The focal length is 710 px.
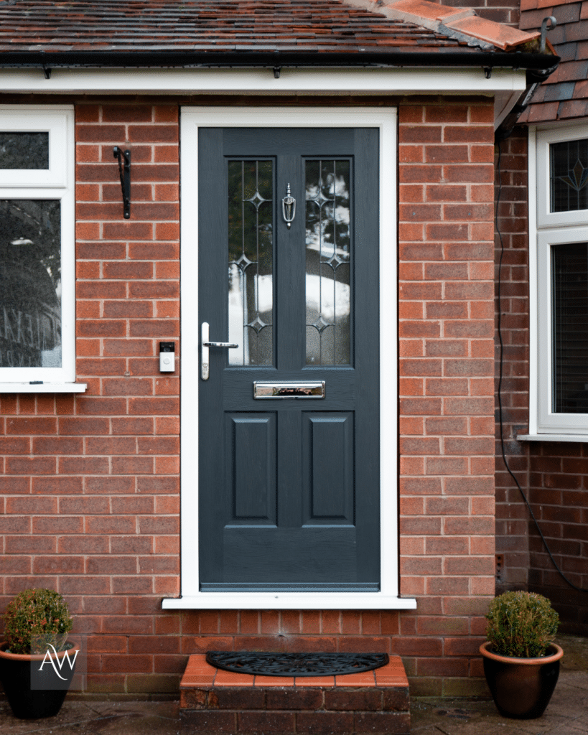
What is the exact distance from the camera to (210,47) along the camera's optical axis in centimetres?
357

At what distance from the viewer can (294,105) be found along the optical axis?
3781 millimetres

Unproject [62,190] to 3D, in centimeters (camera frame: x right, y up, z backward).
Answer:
(-124, 95, -381)

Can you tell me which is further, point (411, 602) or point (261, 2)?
point (261, 2)

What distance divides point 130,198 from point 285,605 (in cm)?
228

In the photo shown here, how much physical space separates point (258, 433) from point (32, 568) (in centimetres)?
138

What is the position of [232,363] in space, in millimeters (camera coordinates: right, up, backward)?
(-331, 21, -3854)

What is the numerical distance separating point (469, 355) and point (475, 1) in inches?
111

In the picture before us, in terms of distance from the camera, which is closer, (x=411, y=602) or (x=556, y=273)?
(x=411, y=602)

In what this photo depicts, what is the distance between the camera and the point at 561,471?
4844 millimetres

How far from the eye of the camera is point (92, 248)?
377cm

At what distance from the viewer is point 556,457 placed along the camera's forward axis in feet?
16.0

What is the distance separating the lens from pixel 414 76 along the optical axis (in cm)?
361

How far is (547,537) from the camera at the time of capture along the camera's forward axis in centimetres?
493

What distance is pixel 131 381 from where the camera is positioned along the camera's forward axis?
3758mm

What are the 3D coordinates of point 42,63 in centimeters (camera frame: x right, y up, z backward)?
(-124, 150, -351)

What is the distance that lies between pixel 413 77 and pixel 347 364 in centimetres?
152

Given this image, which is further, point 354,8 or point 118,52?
point 354,8

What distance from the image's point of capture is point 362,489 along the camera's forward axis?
12.5 feet

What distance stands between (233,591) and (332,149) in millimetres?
2428

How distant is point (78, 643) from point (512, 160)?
413 centimetres
